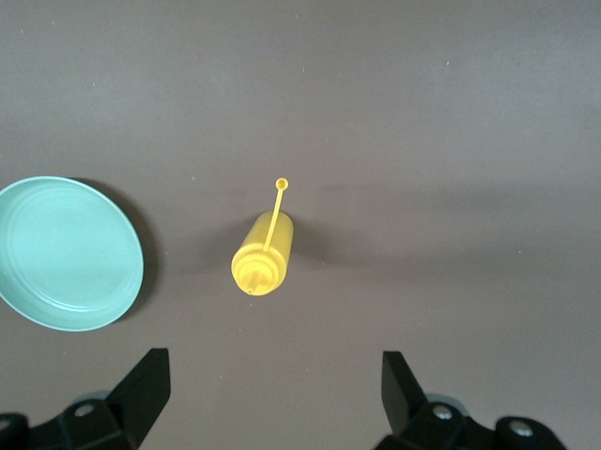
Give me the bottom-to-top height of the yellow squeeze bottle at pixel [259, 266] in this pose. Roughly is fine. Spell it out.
Sixteen centimetres
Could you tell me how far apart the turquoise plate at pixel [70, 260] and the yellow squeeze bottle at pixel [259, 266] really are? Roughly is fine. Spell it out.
Thirty centimetres
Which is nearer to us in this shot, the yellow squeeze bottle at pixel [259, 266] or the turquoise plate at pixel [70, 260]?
The yellow squeeze bottle
